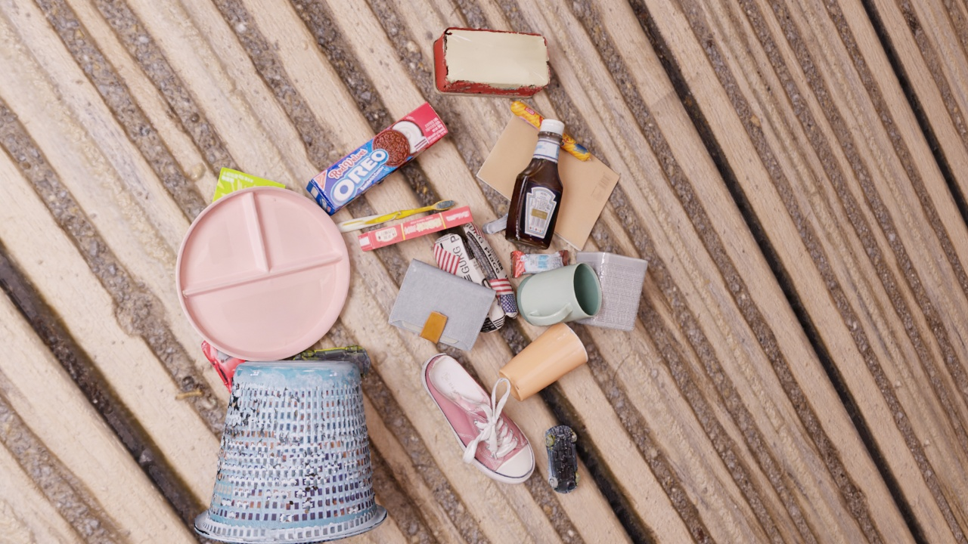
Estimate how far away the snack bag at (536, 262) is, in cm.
108.9
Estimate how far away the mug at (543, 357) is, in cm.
106.1
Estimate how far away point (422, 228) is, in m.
0.979
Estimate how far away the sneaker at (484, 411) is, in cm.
101.3
